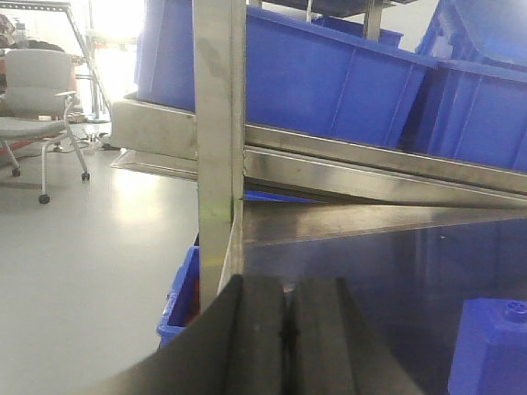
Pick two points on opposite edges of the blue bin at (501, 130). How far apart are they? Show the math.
Real span: about 14.6 cm
Endpoints: (495, 166), (513, 71)
Apparent span = sqrt((513 - 495)^2 + (166 - 71)^2) = 97 px
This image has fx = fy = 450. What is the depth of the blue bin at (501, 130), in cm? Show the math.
Distance = focal length * real span / apparent span = 450 * 14.6 / 97 = 67.7 cm
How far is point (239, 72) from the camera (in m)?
0.587
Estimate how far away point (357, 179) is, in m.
0.660
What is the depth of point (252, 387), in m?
0.074
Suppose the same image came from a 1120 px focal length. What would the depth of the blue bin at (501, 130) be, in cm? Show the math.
Distance = focal length * real span / apparent span = 1120 * 14.6 / 97 = 168.6 cm
